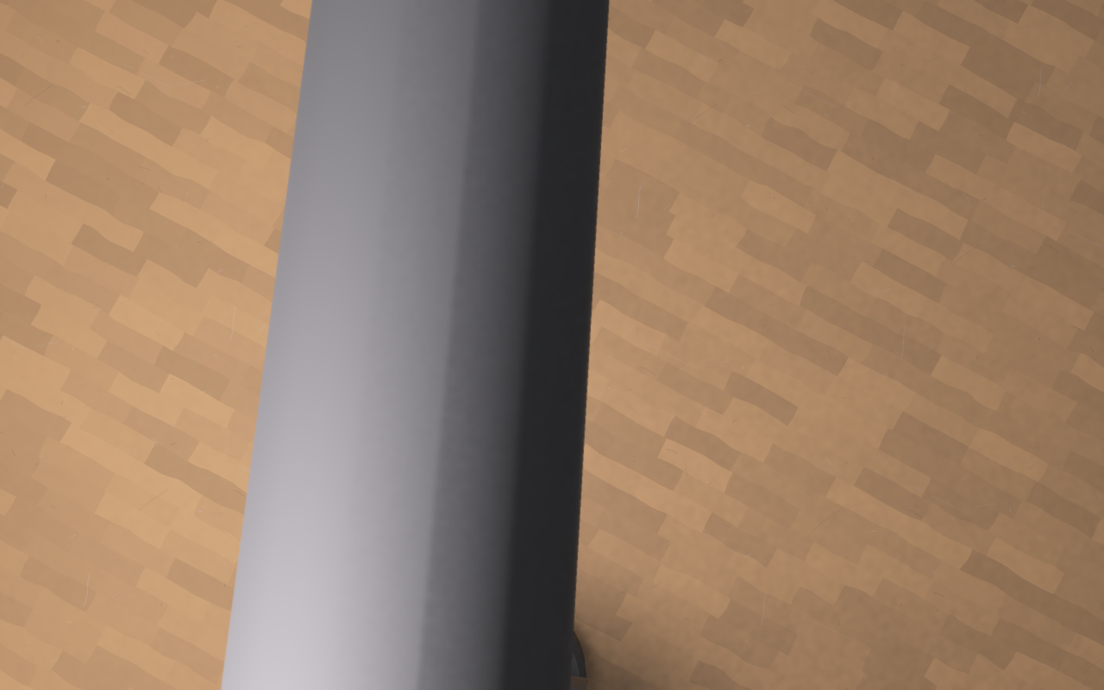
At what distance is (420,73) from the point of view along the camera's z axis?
0.674ft

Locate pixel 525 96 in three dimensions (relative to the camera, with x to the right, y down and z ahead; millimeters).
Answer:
(-4, -42, 209)

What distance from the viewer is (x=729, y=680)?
749 millimetres

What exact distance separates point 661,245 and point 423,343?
1.895ft

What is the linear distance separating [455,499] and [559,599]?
25 millimetres

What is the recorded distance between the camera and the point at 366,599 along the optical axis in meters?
0.18

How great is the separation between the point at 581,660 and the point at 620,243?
0.25 m

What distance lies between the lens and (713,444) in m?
0.76

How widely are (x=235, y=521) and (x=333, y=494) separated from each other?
593mm

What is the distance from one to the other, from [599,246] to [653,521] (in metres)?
0.17

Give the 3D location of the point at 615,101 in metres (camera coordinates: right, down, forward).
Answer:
(0.039, -0.149, 0.765)

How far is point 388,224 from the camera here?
19.8cm

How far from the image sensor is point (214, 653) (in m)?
0.75

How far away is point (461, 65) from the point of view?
0.21 metres

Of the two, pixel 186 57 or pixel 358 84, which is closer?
pixel 358 84

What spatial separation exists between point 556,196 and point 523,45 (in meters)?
0.03

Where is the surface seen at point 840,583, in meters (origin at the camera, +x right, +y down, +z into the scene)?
(0.174, 0.143, 0.751)

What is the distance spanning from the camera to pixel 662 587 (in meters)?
0.75

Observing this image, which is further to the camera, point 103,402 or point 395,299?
point 103,402

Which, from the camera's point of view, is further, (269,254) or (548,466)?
(269,254)

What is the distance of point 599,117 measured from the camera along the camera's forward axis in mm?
231
